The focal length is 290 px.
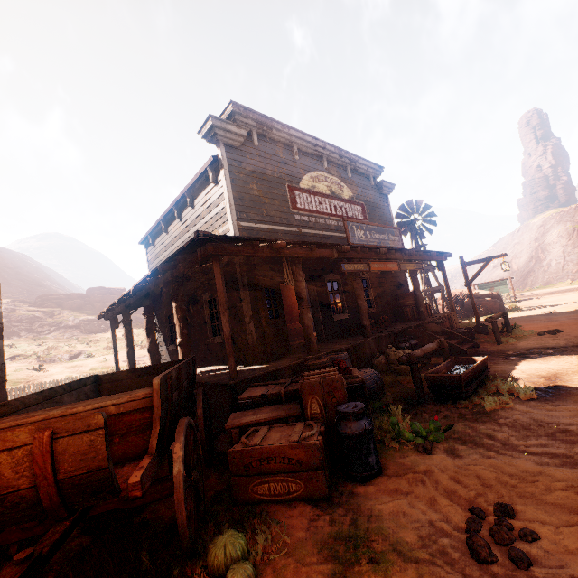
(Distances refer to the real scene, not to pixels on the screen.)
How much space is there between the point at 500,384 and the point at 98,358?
1188 inches

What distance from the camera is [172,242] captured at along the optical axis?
1196 centimetres

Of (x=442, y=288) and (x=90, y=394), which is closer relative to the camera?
(x=90, y=394)

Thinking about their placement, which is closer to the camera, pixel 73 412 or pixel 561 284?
pixel 73 412

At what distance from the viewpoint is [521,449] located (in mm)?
3354

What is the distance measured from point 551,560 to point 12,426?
13.5ft

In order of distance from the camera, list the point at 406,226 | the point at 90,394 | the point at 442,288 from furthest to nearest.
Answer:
the point at 406,226, the point at 442,288, the point at 90,394

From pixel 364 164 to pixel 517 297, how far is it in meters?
30.2

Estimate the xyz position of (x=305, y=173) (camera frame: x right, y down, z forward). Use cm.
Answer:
(65, -448, 1123)

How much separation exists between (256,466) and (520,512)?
246cm

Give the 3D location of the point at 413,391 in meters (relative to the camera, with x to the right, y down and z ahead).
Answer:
(2.56, 2.11, 5.96)

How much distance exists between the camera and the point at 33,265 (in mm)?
65750

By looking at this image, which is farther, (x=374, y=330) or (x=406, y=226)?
(x=406, y=226)

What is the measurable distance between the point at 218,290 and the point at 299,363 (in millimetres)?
2669

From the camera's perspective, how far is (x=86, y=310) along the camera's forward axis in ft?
150

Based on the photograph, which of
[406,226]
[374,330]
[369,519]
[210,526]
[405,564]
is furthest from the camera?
[406,226]

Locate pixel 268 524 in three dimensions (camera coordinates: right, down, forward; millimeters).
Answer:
(-198, 2296, 2820)

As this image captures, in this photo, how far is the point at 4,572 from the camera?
1739 millimetres

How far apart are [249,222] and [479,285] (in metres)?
26.1

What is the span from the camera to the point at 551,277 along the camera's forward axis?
44.0 meters

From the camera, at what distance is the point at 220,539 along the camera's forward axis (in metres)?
2.42

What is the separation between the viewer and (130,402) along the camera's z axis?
252 cm

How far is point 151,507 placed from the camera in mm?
3521
